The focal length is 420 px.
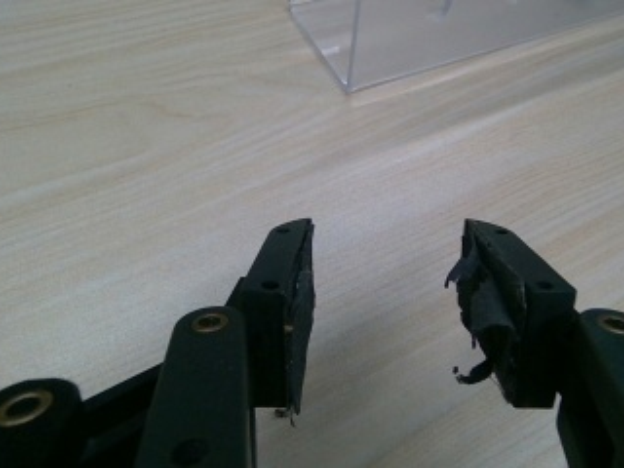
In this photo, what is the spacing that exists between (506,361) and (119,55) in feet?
0.62

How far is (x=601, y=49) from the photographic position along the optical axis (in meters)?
0.20

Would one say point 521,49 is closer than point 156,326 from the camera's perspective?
No

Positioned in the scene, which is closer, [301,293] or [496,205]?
[301,293]

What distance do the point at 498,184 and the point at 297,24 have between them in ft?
0.39

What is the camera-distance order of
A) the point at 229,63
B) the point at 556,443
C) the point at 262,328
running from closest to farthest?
the point at 262,328 → the point at 556,443 → the point at 229,63

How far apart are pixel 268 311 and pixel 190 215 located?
8.4cm

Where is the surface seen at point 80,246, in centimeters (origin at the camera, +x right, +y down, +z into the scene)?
(-7.4, 0.4, 14.2)

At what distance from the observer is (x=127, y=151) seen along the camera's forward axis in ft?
0.53

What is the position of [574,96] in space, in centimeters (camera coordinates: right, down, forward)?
(11.9, -6.3, 18.0)

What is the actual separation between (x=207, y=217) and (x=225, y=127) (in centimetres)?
4.1

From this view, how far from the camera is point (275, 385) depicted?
0.08 meters

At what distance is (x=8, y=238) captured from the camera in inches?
5.64

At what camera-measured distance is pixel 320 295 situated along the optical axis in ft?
0.44

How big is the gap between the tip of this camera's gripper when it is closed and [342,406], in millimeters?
45

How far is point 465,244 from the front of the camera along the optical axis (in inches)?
4.11

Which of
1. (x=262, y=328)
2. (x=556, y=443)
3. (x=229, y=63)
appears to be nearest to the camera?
(x=262, y=328)

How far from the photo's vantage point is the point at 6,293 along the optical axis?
0.439ft

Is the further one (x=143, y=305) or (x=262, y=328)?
(x=143, y=305)

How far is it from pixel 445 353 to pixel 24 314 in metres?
0.12

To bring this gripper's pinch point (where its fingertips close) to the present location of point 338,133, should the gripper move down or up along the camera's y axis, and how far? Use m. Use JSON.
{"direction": "up", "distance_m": 0.047}

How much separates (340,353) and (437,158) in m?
0.09

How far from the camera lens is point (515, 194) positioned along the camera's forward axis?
0.15 metres

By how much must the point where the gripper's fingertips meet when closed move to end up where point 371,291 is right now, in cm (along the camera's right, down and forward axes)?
(-0.2, 1.2, 2.5)

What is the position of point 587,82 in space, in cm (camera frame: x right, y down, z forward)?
(12.9, -7.1, 18.5)

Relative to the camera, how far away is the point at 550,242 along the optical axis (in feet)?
0.47

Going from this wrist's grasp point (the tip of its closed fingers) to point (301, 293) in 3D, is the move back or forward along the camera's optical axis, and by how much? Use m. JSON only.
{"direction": "back", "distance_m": 0.025}
